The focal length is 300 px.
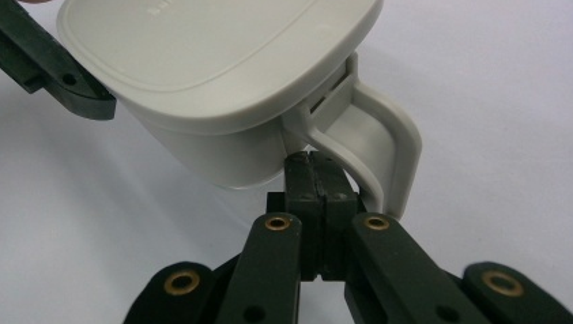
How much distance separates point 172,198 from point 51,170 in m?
0.11

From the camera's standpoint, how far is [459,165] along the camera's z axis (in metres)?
0.16

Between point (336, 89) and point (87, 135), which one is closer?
point (336, 89)

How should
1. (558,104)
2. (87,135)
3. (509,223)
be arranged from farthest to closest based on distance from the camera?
(87,135), (558,104), (509,223)

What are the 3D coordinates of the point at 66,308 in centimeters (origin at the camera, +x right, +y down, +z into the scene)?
(-12.3, 8.1, 16.3)

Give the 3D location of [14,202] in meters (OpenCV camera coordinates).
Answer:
(-0.191, 0.028, 0.206)

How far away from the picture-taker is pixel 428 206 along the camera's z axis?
0.501ft

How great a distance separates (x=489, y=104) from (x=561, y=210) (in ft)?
0.22

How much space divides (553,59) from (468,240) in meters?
0.13

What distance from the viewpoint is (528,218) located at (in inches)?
5.56

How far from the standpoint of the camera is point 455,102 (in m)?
0.18

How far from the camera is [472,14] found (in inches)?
8.24

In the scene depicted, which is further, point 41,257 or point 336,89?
point 41,257

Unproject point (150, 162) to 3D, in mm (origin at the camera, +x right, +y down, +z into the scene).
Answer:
(-92, 0, 200)

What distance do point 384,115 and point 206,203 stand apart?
127mm

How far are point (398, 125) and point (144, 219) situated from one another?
0.16 meters

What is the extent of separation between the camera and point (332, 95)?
8.0cm

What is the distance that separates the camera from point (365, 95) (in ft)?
0.27

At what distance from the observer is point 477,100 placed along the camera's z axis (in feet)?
0.58

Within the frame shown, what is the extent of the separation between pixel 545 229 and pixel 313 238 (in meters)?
0.13

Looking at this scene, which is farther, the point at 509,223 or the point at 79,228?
the point at 79,228

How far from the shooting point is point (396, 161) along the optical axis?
7.9 centimetres

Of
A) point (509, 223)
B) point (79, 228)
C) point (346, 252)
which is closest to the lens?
point (346, 252)
